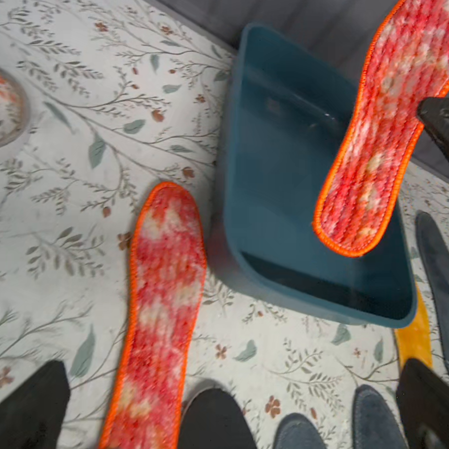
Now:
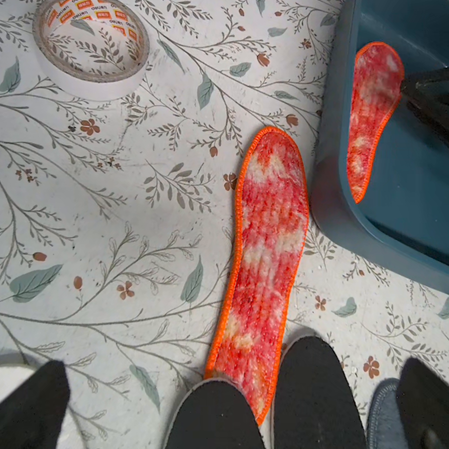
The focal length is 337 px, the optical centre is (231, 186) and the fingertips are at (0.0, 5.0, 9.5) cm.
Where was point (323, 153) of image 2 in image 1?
[218, 204]
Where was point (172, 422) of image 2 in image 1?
out of view
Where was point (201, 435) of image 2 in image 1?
out of view
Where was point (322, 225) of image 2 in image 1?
[220, 273]
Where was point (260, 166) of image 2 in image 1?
[155, 222]
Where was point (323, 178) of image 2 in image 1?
[218, 230]
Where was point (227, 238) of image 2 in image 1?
[122, 300]
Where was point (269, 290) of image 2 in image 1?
[167, 349]
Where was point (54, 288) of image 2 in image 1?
out of view
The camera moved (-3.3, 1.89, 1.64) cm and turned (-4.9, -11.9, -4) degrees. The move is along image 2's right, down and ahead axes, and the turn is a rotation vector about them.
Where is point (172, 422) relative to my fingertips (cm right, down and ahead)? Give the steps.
In image 1: out of view, so can't triangulate
Depth ≈ 22.1 cm
Right of the camera ≈ -3.8 cm
Down from the camera ≈ 14.5 cm
From the fingertips = (right, down, depth) − fingertips = (-3.8, 14.5, 22.1) − (0.0, 5.0, 9.5) = (-3.8, 9.5, 12.6) cm
Would closing now pinch that exact spot? no
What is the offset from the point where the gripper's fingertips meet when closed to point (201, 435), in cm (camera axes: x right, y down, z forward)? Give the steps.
In image 1: out of view, so can't triangulate
Depth ≈ 22.3 cm
Right of the camera ≈ -2.0 cm
Down from the camera ≈ 15.5 cm
From the fingertips = (right, down, depth) − fingertips = (-2.0, 15.5, 22.3) − (0.0, 5.0, 9.5) = (-2.0, 10.5, 12.8) cm
Would closing now pinch that exact spot? no
